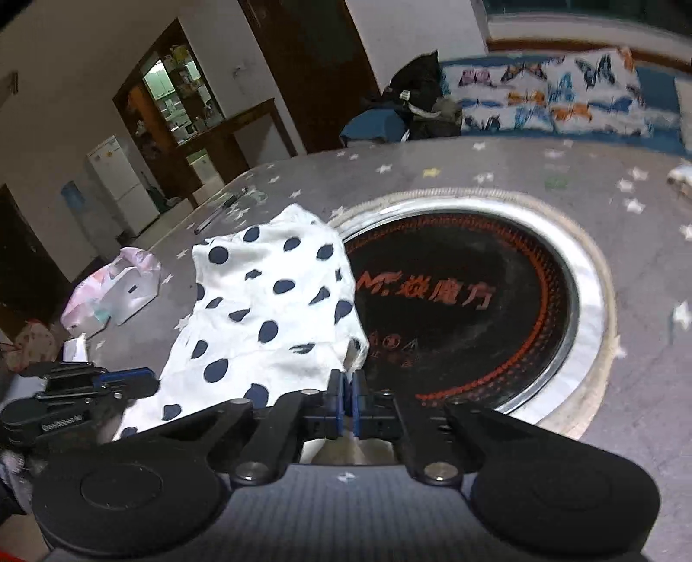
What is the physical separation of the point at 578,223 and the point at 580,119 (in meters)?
1.482

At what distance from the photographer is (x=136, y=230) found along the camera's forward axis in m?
3.597

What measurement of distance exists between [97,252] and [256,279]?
475.2 centimetres

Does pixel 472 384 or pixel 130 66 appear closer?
pixel 472 384

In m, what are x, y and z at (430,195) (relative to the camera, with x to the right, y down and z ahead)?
(0.095, -0.115, 0.338)

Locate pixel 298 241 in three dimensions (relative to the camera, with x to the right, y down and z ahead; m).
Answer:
(-0.050, -0.062, 0.338)

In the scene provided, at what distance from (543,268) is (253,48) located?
2839mm

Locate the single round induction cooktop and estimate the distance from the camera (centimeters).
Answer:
(472,303), 21.4 centimeters

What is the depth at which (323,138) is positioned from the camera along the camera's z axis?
2.533m

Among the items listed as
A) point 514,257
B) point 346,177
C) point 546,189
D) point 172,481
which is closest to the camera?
point 172,481

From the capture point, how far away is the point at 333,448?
0.157 m

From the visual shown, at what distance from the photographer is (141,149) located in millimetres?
3617

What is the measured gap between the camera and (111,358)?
12.98 inches

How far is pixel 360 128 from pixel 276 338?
1341 millimetres

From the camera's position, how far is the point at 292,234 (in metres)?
0.345

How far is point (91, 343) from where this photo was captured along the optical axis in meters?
0.388

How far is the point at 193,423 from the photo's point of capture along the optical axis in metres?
0.075

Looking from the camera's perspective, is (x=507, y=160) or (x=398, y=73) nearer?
(x=507, y=160)
